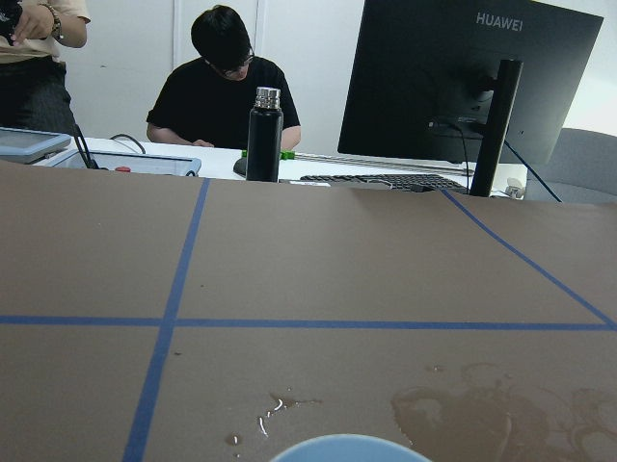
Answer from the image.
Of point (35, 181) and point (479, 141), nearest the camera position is point (35, 181).
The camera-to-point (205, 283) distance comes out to 40.1 cm.
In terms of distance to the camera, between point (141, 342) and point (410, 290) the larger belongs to point (410, 290).
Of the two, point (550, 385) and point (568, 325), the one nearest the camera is point (550, 385).
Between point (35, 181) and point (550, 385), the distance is 63.6 cm.
